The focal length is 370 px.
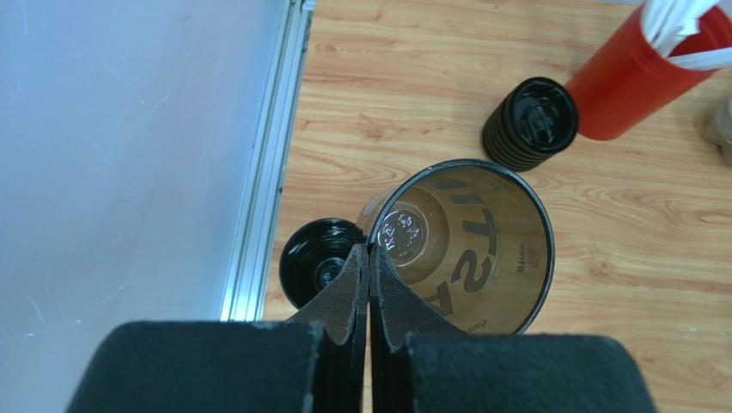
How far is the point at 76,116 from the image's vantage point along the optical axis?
20.7cm

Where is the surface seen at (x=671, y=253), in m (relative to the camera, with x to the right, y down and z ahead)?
(0.387, 0.056, 0.474)

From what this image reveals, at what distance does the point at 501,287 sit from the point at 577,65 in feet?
1.645

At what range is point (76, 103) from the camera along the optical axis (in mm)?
206

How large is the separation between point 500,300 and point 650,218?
432mm

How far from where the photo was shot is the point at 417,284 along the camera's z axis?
224 millimetres

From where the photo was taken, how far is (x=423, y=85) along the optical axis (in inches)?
20.48

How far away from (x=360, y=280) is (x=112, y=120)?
0.738 ft

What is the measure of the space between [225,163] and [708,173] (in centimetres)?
64.3

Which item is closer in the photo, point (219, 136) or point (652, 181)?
point (219, 136)

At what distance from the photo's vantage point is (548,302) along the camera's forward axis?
44.7 centimetres

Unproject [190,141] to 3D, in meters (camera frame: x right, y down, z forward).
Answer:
(-0.169, -0.063, 0.342)

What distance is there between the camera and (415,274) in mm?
230

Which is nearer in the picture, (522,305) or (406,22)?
(522,305)

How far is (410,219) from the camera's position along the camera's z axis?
0.235 meters

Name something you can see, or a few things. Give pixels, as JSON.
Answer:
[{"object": "see-through brownish cup", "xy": [468, 249]}, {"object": "coffee cup", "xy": [320, 263]}]

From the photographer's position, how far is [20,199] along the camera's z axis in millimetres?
179

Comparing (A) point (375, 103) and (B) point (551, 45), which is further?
(B) point (551, 45)
